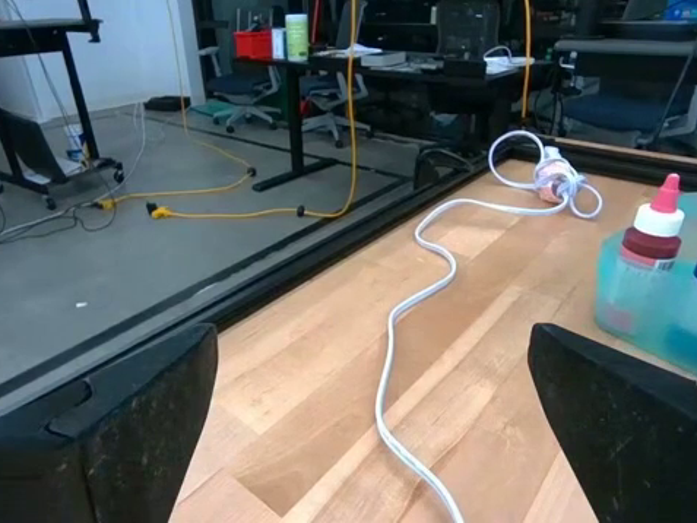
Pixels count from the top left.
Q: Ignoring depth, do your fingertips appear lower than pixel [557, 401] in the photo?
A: No.
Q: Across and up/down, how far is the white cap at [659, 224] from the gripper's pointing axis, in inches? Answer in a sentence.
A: You'd move 8 inches right and 1 inch down.
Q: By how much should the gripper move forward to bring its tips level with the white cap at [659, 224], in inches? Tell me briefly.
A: Approximately 8 inches.
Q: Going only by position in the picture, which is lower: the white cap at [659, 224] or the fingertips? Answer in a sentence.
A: The fingertips are lower in the picture.
